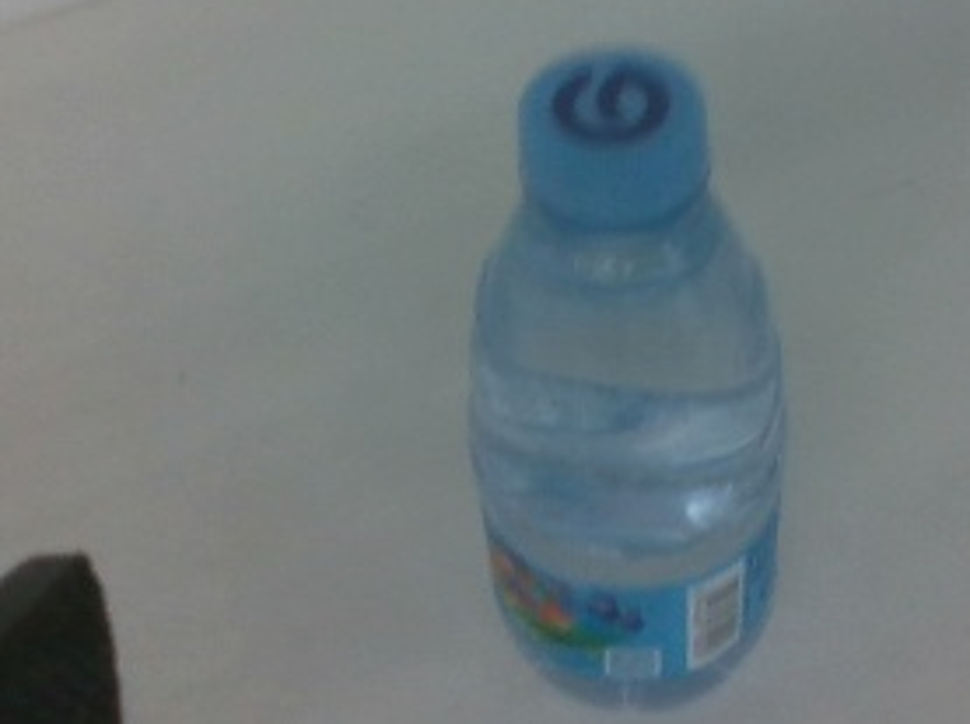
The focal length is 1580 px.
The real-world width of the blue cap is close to 3.3 cm.
